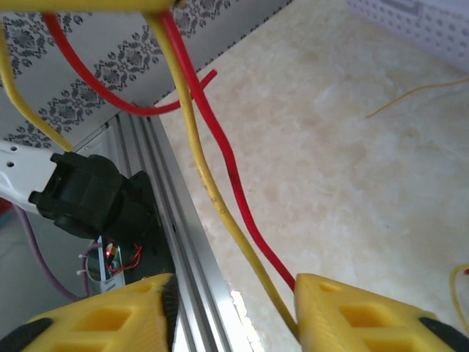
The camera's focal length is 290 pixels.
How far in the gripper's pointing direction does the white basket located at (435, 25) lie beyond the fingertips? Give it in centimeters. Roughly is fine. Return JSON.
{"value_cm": 27}
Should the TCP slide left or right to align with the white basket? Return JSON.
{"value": "right"}
